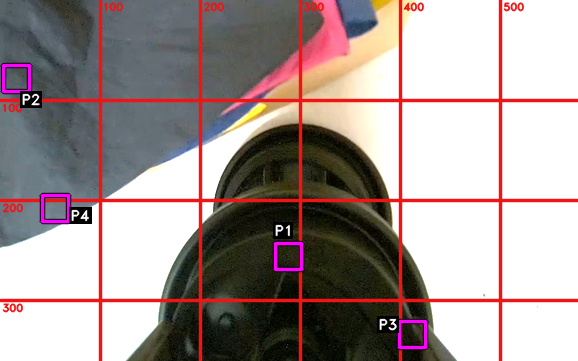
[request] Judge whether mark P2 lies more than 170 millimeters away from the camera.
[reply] no
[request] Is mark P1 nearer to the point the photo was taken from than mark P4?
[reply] yes
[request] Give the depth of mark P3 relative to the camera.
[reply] 82 millimeters
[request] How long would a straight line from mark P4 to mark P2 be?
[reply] 42 millimeters
